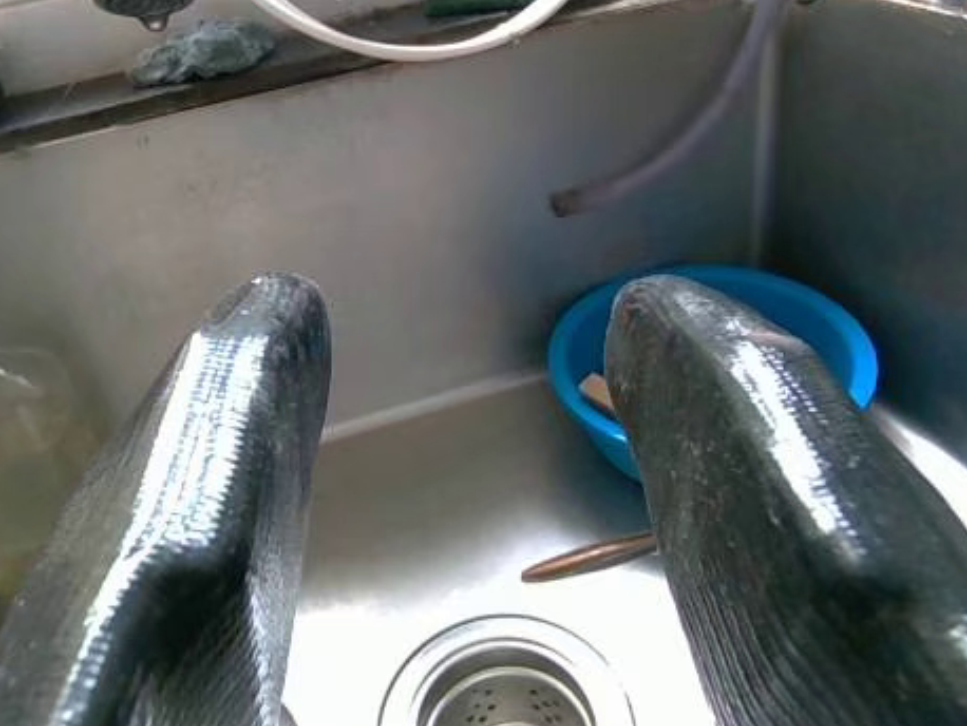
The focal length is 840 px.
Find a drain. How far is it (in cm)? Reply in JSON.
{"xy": [499, 684], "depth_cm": 37.4}
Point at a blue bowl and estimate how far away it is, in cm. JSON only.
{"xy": [786, 302], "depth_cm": 48.7}
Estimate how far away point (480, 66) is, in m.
0.440
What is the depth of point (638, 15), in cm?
45.0
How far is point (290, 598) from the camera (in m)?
0.073
